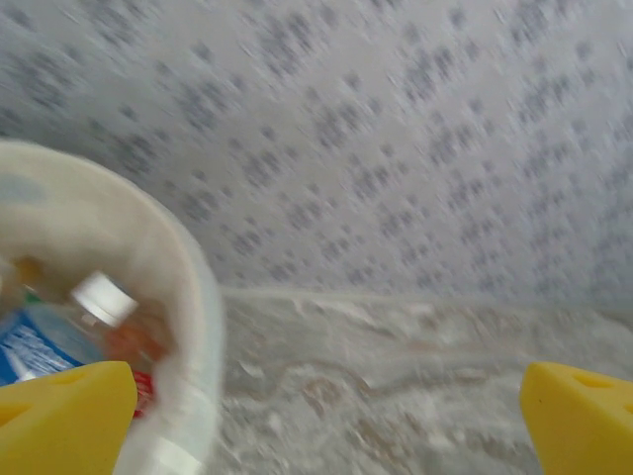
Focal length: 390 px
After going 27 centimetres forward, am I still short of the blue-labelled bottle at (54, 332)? no
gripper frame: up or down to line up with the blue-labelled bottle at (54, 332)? down
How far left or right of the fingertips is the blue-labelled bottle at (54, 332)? 15.9 centimetres to the left
